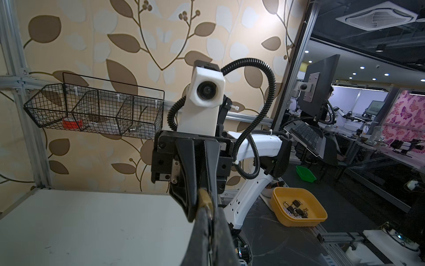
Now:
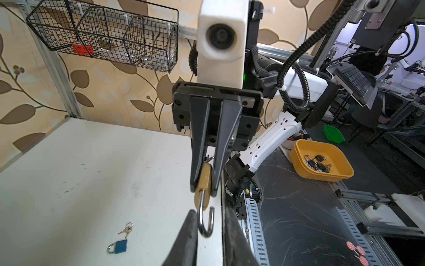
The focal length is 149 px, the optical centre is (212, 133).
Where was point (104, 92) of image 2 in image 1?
[84, 158]
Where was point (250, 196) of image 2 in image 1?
[240, 256]
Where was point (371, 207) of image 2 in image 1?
[350, 248]
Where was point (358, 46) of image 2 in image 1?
[302, 110]
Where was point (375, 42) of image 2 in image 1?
[311, 110]
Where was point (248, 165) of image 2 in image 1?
[231, 224]
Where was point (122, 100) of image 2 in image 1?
[102, 165]
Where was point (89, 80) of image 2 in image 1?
[70, 147]
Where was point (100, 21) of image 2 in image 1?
[93, 99]
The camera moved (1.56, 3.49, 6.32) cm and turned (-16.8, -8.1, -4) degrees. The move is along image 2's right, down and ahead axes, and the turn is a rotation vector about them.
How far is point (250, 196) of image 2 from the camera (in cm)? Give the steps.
Same point in image 1: (240, 256)
Lens distortion: small, but non-square pixels can throw off triangulation
Estimated depth ~ 55.0 cm
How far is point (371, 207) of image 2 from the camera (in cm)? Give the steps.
Same point in image 1: (350, 248)
Lens distortion: small, but non-square pixels can throw off triangulation
Estimated depth ~ 58.9 cm
